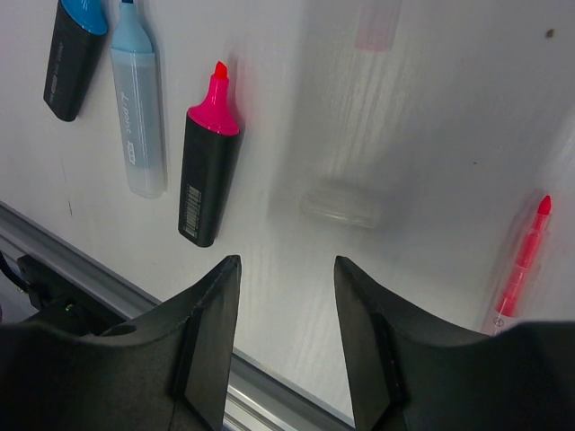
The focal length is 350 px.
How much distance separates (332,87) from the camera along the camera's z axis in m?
0.135

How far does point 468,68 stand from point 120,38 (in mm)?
151

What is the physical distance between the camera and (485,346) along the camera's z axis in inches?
1.62

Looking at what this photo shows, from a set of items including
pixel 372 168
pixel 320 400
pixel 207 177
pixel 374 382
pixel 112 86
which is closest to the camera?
pixel 374 382

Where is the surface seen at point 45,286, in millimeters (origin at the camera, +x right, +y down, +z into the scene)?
(-246, 68, 349)

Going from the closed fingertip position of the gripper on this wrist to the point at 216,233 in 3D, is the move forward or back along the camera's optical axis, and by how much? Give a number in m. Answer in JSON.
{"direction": "forward", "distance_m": 0.054}

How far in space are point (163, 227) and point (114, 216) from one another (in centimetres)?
5.1

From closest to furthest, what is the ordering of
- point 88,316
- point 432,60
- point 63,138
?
point 432,60, point 63,138, point 88,316

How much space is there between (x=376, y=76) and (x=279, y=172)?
6.0 centimetres

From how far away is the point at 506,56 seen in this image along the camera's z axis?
0.105m

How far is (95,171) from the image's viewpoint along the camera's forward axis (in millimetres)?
240

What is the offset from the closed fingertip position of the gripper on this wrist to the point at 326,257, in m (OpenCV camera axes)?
(0.019, -0.001, 0.021)

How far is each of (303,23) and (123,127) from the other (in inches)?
4.39

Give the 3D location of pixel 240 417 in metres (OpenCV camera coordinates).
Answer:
(-0.041, 0.158, 0.279)

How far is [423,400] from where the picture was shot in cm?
5.8

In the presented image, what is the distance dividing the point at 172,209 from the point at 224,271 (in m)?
0.107

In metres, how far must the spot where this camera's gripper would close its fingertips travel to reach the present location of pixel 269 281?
0.052

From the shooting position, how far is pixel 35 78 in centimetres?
23.2

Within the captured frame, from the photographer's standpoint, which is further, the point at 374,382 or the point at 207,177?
the point at 207,177

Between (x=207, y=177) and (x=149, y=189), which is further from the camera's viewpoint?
(x=149, y=189)

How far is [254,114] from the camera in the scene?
15.8 cm

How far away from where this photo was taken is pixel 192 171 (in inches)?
6.79

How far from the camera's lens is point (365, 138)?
0.137 metres

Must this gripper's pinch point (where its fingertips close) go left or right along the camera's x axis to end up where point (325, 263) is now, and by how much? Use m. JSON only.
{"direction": "right", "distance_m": 0.019}

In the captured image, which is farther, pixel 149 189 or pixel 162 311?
pixel 149 189

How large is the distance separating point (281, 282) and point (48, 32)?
201 millimetres

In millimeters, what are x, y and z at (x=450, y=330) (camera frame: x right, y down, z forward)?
(33, 23, 73)
